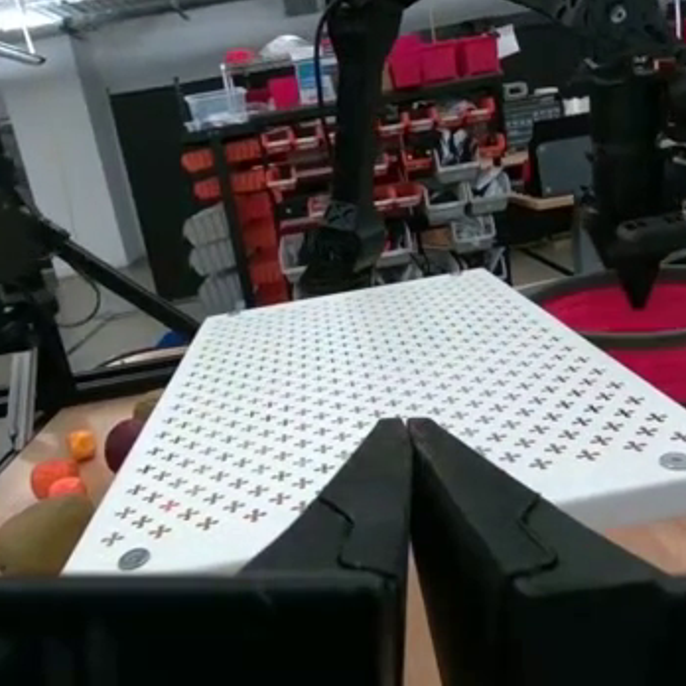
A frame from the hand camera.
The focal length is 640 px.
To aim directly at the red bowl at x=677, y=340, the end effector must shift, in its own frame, down.
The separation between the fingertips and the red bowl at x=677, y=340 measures 16.6 inches.
